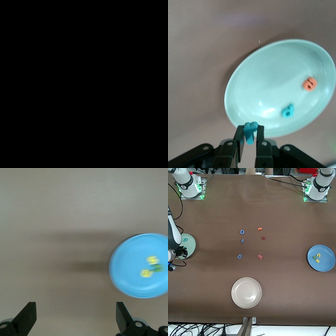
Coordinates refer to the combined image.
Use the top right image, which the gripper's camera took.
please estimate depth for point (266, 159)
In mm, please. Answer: 91 millimetres.
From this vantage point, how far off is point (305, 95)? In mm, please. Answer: 263 millimetres.
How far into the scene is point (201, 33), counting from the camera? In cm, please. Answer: 18.0 centimetres.
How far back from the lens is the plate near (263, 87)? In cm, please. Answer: 23.8 centimetres.
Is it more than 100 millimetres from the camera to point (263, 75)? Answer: Yes.
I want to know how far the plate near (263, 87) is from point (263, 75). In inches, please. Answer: 1.0 inches.
